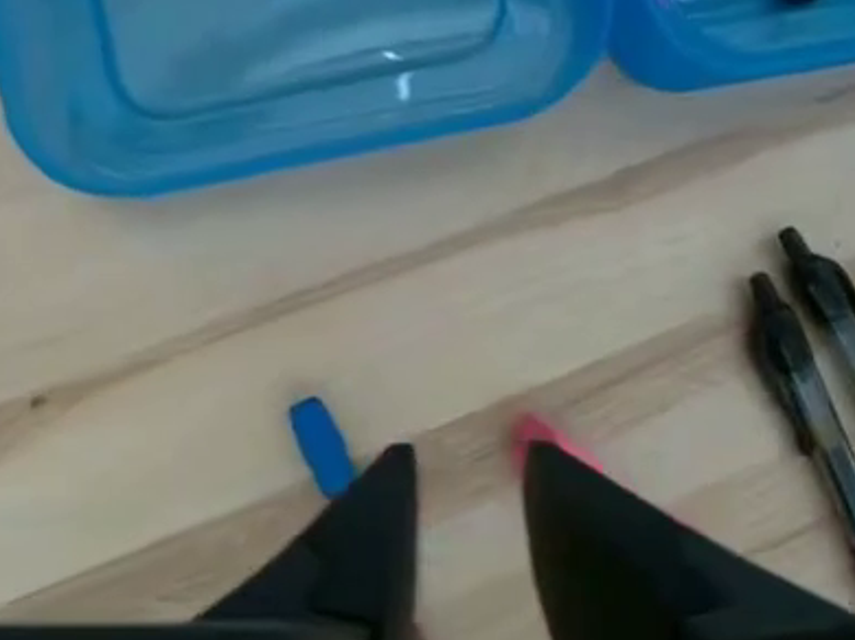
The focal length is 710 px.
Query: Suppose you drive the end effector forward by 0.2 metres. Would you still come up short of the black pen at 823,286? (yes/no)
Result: No.
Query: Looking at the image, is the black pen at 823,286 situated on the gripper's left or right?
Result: Compared with the jaws, the black pen at 823,286 is off to the right.
